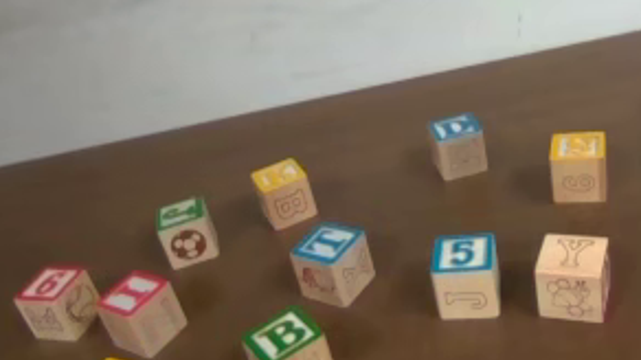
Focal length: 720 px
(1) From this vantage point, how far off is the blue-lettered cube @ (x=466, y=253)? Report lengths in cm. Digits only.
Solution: 35.0
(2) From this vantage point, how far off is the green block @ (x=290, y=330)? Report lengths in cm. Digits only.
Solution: 32.5
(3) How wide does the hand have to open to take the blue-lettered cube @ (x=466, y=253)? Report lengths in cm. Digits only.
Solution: 3.1
